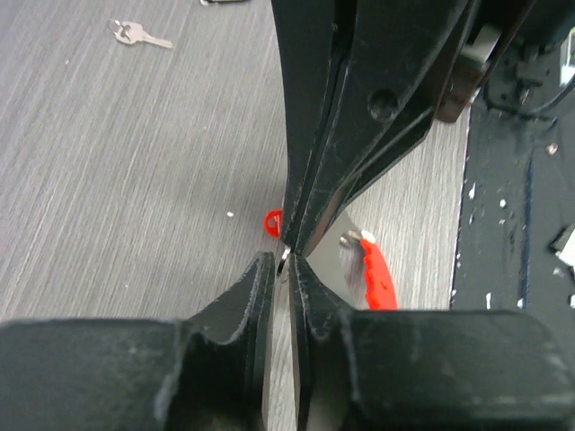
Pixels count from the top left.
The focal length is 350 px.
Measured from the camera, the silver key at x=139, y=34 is 33 centimetres away.
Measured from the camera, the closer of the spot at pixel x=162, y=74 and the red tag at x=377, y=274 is the red tag at x=377, y=274.
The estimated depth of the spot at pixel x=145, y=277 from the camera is 27 centimetres.
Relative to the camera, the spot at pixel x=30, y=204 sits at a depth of 28 centimetres.
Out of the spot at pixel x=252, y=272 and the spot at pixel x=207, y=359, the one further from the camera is the spot at pixel x=252, y=272.
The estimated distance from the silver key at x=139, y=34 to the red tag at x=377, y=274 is 30 centimetres.
